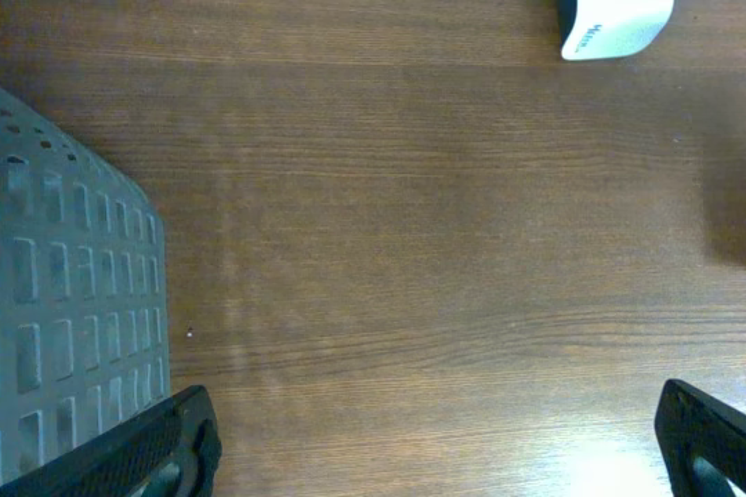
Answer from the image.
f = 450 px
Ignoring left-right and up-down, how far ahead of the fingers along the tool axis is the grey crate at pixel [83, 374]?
The grey crate at pixel [83, 374]: 10.5 centimetres.
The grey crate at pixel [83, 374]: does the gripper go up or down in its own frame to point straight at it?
Move the gripper down.
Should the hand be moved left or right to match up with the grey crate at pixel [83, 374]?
Hmm, left.
